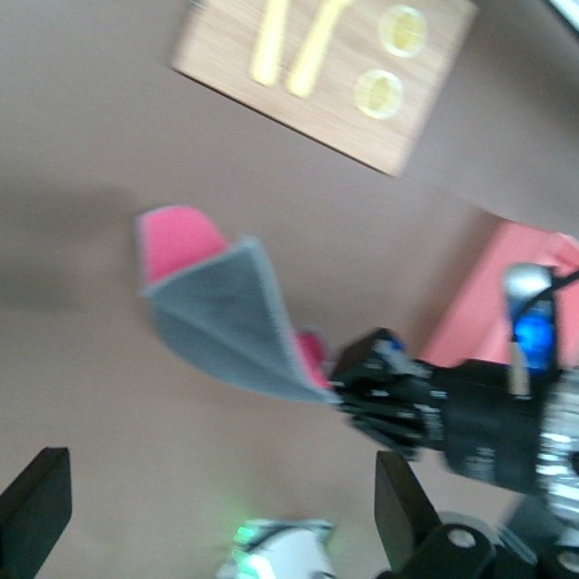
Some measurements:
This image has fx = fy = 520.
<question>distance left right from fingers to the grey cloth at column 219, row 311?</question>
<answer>From here, 2.4 cm to the left.</answer>
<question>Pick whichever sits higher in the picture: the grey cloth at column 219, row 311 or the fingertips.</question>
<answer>The grey cloth at column 219, row 311 is higher in the picture.</answer>
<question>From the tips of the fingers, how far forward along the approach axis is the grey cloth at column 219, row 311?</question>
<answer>Something like 29.7 cm.</answer>
